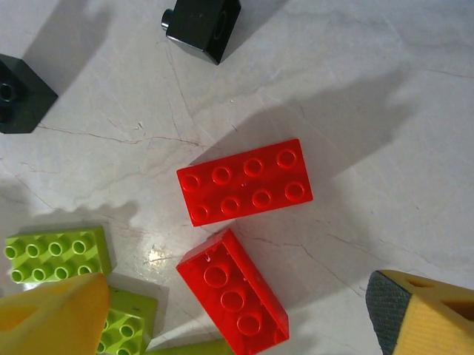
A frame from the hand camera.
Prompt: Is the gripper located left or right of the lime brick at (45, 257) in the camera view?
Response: Right.

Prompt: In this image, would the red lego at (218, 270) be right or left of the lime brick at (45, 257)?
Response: Right.

